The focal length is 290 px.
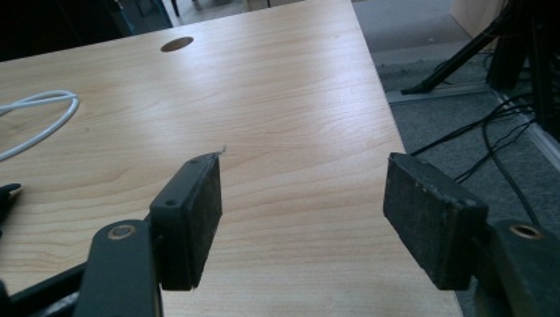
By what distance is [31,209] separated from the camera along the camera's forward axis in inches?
8.43

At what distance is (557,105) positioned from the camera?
0.889 m

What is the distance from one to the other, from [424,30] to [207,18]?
1977 mm

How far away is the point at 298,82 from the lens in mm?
269

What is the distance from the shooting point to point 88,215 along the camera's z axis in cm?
19.8

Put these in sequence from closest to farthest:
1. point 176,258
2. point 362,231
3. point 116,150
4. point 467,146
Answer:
point 176,258
point 362,231
point 116,150
point 467,146

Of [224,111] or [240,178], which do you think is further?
[224,111]

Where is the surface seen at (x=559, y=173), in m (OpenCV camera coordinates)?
(0.803, 0.043, 0.839)

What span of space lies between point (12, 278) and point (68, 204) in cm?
5.4

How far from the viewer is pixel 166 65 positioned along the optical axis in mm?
368

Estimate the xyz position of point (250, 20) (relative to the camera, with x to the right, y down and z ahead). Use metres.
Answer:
(-0.043, -0.200, 0.426)

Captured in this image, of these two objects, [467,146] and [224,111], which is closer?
[224,111]

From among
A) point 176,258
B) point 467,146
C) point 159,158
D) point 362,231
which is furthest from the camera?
point 467,146

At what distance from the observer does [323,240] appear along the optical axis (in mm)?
151

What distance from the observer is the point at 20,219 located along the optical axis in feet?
0.686

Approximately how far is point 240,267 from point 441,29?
1.924 meters

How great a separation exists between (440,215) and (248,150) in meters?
0.157

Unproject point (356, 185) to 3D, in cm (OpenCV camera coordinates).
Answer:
(4.5, 1.6, 17.2)

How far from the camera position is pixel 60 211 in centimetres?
20.7

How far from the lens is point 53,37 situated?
48.61 inches

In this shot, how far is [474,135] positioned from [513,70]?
1.039 feet

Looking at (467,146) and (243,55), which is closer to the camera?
(243,55)

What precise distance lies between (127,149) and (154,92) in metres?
0.094
